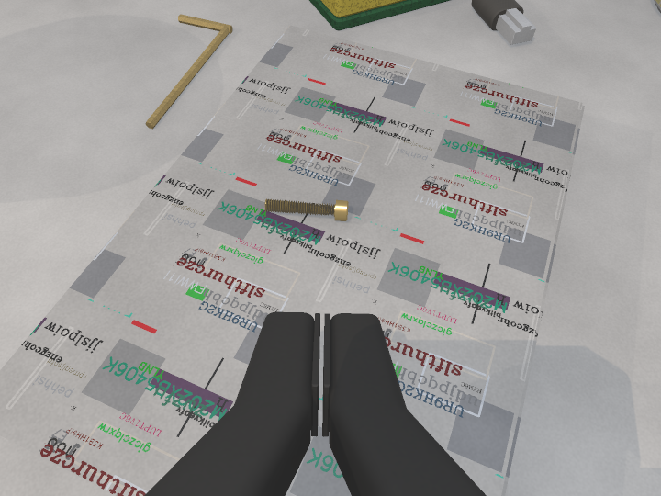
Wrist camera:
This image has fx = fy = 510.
Input: How far should the hand move laterally to line up with the plug? In cm, please.
Output: Roughly 8.5 cm to the right.
Input: How far should the hand move laterally to line up with the hex key? In cm, please.
Output: Roughly 5.8 cm to the left.
Input: How far should the hand move laterally to line up with the bolt? In cm, please.
Output: Roughly 0.5 cm to the left.
Input: How far should the hand move laterally to line up with point (x=619, y=301)? In cm, please.
Output: Roughly 9.5 cm to the right.
Input: How far should the hand move laterally to line up with the book? In cm, please.
Output: Roughly 2.2 cm to the right.
Input: How far should the hand move laterally to line up with point (x=464, y=57)? In cm, please.
Output: Roughly 6.5 cm to the right.
